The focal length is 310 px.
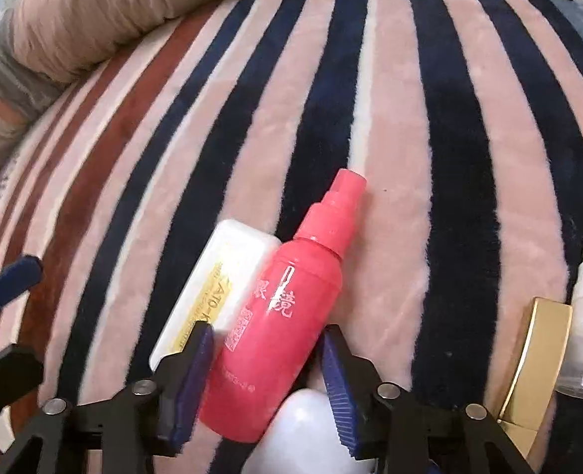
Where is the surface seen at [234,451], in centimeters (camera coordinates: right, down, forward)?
(-2.3, 9.2, 10.7)

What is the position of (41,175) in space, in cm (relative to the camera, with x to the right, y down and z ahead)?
(-34.7, -9.3, 31.9)

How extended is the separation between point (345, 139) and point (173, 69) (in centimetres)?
24.0

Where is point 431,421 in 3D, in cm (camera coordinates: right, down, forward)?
(4.0, 5.0, 6.7)

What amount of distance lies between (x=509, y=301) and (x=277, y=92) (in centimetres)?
18.1

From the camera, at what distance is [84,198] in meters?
0.233

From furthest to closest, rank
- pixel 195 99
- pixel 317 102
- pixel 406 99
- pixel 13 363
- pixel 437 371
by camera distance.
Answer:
pixel 195 99, pixel 317 102, pixel 406 99, pixel 437 371, pixel 13 363

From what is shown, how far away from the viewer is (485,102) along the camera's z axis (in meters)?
0.133

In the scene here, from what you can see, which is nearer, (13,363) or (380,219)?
(13,363)

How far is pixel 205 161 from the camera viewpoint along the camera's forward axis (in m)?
0.186

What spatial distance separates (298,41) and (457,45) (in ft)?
0.413

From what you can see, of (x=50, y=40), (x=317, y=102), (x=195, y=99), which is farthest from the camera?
(x=50, y=40)

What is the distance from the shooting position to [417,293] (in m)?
0.112

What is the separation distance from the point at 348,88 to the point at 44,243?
30.7cm

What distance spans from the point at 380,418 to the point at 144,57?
1.529 feet

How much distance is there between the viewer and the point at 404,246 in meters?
0.121

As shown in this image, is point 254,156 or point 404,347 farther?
point 254,156

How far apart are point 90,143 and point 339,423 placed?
35.3 cm

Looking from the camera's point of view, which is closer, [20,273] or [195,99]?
[20,273]

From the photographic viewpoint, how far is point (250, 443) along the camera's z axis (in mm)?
107

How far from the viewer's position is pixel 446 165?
0.128 meters

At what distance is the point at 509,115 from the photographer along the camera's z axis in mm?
125

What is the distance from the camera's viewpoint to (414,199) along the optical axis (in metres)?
0.128
